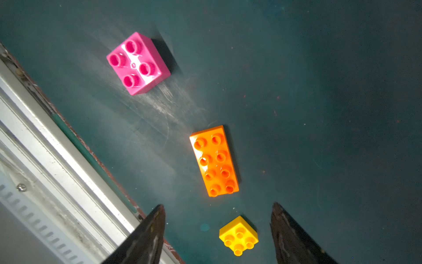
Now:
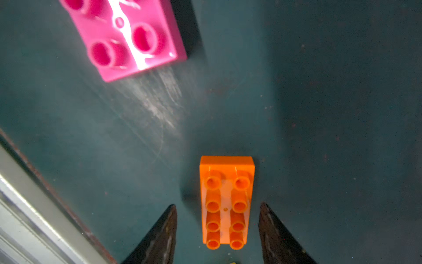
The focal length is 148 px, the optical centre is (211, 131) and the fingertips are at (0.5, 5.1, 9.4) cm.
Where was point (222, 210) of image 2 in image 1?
[209, 164]
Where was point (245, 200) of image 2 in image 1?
[222, 152]
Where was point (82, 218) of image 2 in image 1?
[130, 194]
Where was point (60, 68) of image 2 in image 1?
[109, 97]
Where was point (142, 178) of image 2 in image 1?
[161, 155]
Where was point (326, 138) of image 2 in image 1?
[270, 99]
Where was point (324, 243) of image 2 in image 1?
[305, 186]
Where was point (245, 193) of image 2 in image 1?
[220, 147]
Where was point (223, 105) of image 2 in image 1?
[197, 95]
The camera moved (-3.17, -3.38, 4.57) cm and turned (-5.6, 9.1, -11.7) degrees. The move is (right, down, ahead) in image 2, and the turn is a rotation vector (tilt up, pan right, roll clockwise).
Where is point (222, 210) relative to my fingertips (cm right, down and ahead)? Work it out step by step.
Same point in image 1: (209, 164)
Lens distortion: small
Corrected for the turn = (209, 164) rotated by (5.6, -9.1, 11.7) degrees = (180, 146)
Parallax in y = 146 - 210 = -64 px
Pixels from centre = 146 - 131 = 15 px
Depth = (focal length * move down - pixels from centre * move ahead) / parallax = (148 * (-3.38) - 15 * 4.57) / (-64) = (-500.24 - 68.55) / (-64) = -568.79 / (-64) = 8.9 cm
Right of the camera ~ 0.7 cm
Down from the camera ~ 4.5 cm
Offset = (right, down, depth) - fingertips = (0.7, 4.5, 8.9) - (0.5, 5.1, 9.4) = (0.2, -0.6, -0.5) cm
Would the fingertips close on that exact spot? yes
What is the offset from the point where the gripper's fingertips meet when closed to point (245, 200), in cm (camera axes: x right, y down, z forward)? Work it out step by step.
Same point in image 1: (222, 152)
Lens distortion: small
Corrected for the turn = (222, 152) rotated by (5.6, -9.1, 11.7) degrees = (196, 137)
Parallax in y = 137 - 200 = -63 px
Pixels from centre = 137 - 131 = 6 px
Depth = (focal length * move down - pixels from centre * move ahead) / parallax = (148 * (-3.38) - 6 * 4.57) / (-63) = (-500.24 - 27.42) / (-63) = -527.66 / (-63) = 8.4 cm
Right of the camera ~ 1.9 cm
Down from the camera ~ 3.6 cm
Offset = (right, down, depth) - fingertips = (1.9, 3.6, 8.4) - (0.5, 5.1, 9.4) = (1.4, -1.5, -1.0) cm
Would the fingertips close on that exact spot? maybe
